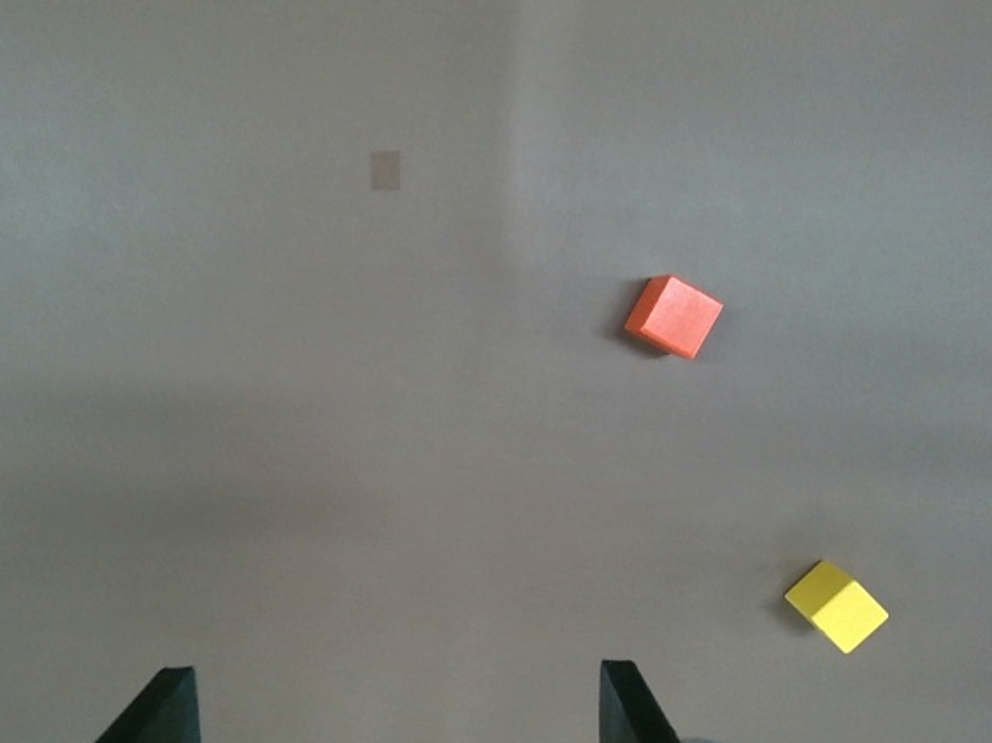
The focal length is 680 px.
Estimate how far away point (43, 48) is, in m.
0.520
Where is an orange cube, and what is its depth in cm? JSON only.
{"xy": [673, 315], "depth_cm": 52.2}
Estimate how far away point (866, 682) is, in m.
0.635
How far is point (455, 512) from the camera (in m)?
0.595
